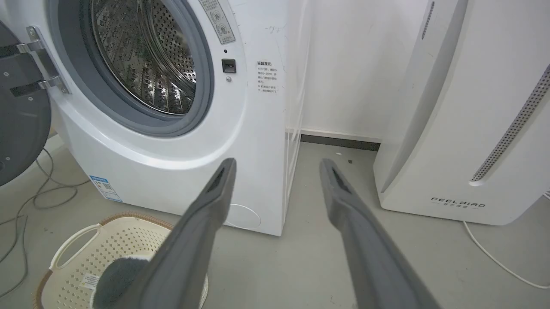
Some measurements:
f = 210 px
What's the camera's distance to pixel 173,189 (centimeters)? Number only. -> 56.6
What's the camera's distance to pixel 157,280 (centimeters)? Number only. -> 5.5
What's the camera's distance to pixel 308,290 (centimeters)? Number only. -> 51.0
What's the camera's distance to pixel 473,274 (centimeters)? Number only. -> 52.5
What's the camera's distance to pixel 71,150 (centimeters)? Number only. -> 57.3
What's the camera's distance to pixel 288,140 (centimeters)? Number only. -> 45.5
